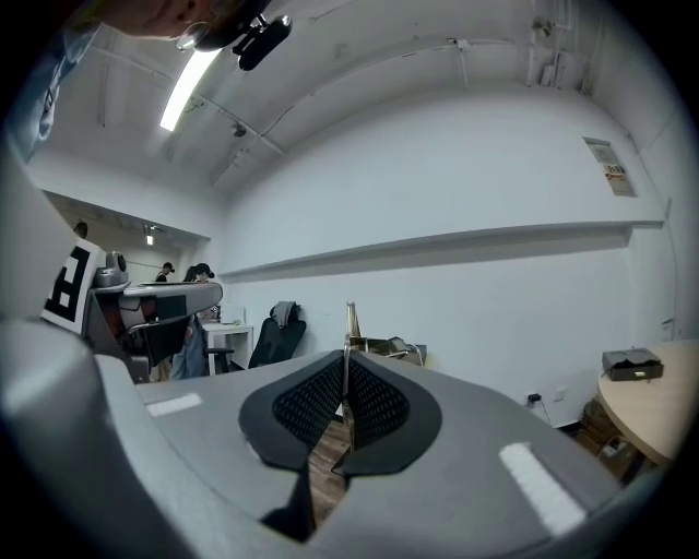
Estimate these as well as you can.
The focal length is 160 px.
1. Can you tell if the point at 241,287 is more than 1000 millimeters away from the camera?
yes
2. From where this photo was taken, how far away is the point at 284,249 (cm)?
Roughly 162.4 centimeters.
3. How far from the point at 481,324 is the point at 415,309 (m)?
I'd say 0.455 meters.
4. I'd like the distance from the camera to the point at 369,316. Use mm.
1259 millimeters, roughly.
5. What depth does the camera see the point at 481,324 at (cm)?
It's 88.1 centimeters away.
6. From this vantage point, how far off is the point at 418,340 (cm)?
It's about 105.3 centimeters away.
